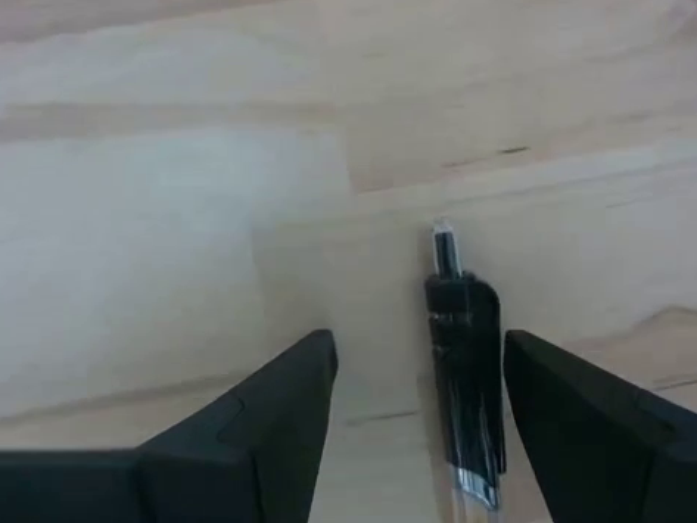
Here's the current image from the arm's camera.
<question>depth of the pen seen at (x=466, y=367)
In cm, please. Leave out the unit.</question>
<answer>9.8</answer>
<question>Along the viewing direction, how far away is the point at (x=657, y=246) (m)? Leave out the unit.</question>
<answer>0.104</answer>
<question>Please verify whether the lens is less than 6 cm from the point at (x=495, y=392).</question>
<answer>No</answer>
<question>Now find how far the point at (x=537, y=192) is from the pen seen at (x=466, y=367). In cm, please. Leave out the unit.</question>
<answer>4.0</answer>
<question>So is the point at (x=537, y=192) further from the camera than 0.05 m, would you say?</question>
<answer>Yes</answer>
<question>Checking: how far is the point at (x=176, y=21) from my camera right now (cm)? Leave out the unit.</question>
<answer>9.5</answer>
